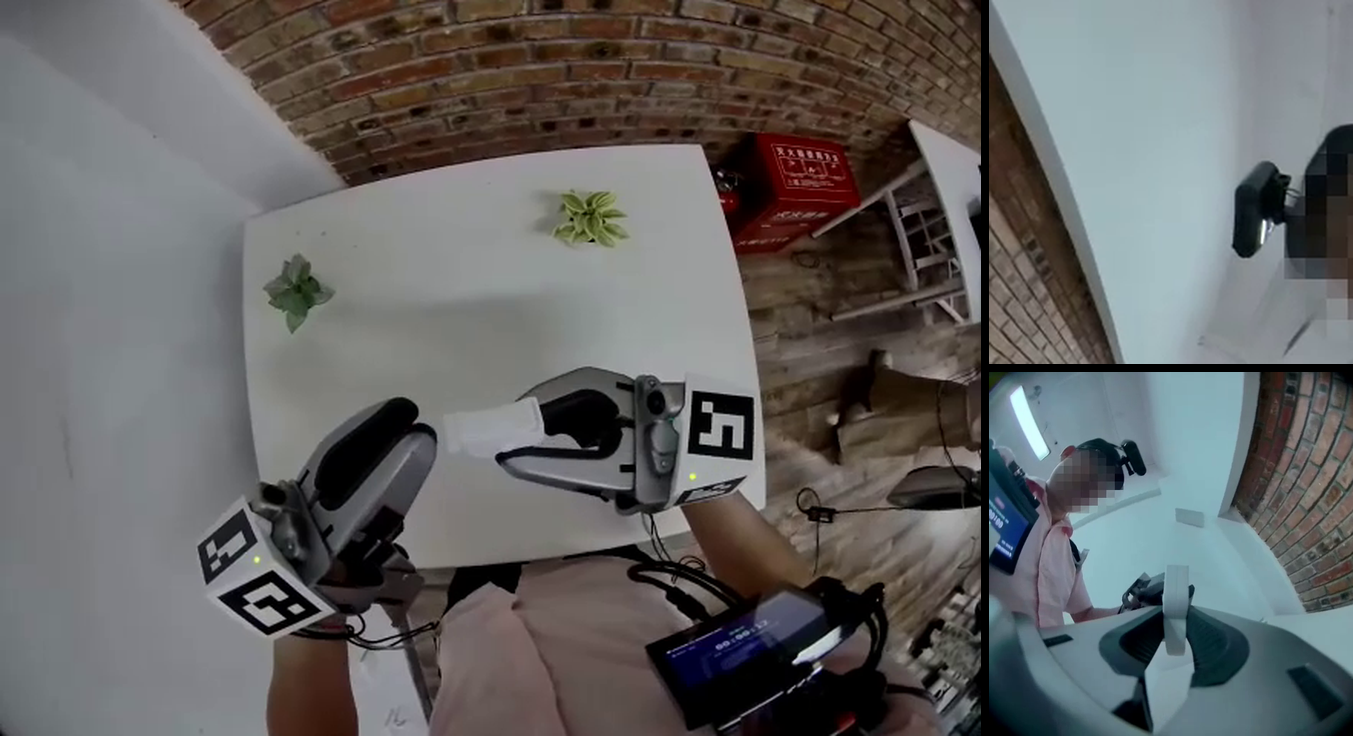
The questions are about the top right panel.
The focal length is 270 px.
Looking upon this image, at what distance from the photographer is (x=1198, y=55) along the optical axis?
111.6 centimetres

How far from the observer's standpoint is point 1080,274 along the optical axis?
3.175 feet

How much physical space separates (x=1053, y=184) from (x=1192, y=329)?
2545mm

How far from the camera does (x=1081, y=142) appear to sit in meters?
0.64

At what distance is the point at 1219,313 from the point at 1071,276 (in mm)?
2864

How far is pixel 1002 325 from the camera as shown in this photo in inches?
25.37

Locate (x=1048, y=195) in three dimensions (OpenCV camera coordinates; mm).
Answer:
(-346, 25, 748)

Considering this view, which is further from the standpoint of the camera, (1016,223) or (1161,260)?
(1161,260)

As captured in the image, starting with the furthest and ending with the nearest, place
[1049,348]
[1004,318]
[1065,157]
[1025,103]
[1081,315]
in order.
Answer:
[1081,315], [1049,348], [1004,318], [1065,157], [1025,103]

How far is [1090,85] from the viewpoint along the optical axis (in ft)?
2.06

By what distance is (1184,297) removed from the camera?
1875mm

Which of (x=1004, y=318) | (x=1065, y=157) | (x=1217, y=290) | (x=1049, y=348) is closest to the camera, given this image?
(x=1065, y=157)

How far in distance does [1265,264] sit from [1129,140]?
250.1 cm

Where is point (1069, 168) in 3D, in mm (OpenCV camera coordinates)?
(-226, -39, 617)

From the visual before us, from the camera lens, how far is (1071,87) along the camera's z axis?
577mm

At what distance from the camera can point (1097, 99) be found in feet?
2.16

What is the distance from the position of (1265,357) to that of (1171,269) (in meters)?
2.61

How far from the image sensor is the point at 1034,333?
78.8 centimetres

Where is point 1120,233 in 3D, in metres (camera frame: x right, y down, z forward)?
(-0.156, 0.166, 0.888)

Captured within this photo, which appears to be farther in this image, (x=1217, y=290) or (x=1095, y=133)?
(x=1217, y=290)

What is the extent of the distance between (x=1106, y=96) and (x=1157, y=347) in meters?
1.75

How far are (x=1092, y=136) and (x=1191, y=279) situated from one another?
1.48 m
